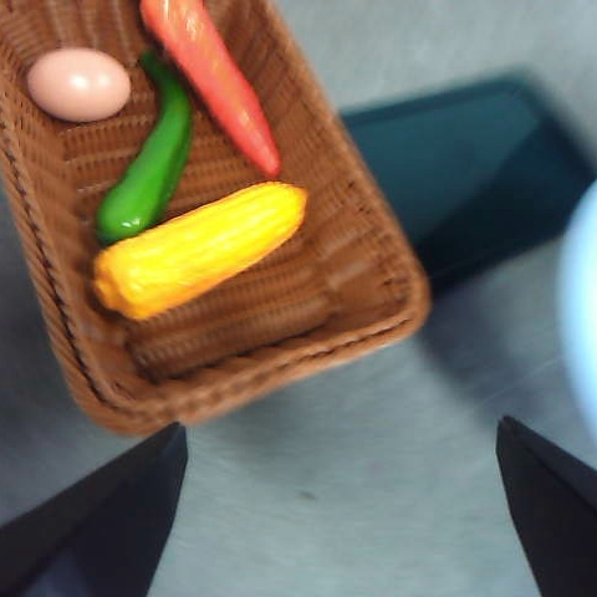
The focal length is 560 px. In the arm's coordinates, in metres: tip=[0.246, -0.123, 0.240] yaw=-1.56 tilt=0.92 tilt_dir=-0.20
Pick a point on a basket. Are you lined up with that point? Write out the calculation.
Basket: at (360, 236)
Going straight down, the gripper lands at: (242, 556)
Offset right in the image ≈ 0.052 m
Offset up in the image ≈ 0.178 m
Image right, in the arm's axes = (cos(yaw), sin(yaw)) = (cos(-1.56), sin(-1.56)) = (0.011, -1.000)
Image up, in the arm's axes = (-sin(yaw), cos(yaw)) = (1.000, 0.011)
Move = offset right * image right + offset up * image up = 0.052 * (0.011, -1.000) + 0.178 * (1.000, 0.011) = (0.179, -0.050) m
New position = tip + move = (0.246, -0.123) + (0.179, -0.050) = (0.425, -0.173) m
Length of the move = sqrt(0.179^2 + (-0.050)^2) = 0.186 m
Lined up (within 0.02 m)? 0.186 >= 0.02, so no
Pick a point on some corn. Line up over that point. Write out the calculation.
Corn: at (198, 249)
Going straight down, the gripper lands at: (242, 556)
Offset right in the image ≈ -0.044 m
Offset up in the image ≈ 0.144 m
Image right, in the arm's axes = (cos(yaw), sin(yaw)) = (cos(-1.56), sin(-1.56)) = (0.011, -1.000)
Image up, in the arm's axes = (-sin(yaw), cos(yaw)) = (1.000, 0.011)
Move = offset right * image right + offset up * image up = -0.044 * (0.011, -1.000) + 0.144 * (1.000, 0.011) = (0.144, 0.046) m
New position = tip + move = (0.246, -0.123) + (0.144, 0.046) = (0.390, -0.077) m
Length of the move = sqrt(0.144^2 + 0.046^2) = 0.151 m
Lined up before the move (within 0.02 m)? 0.151 >= 0.02, so no
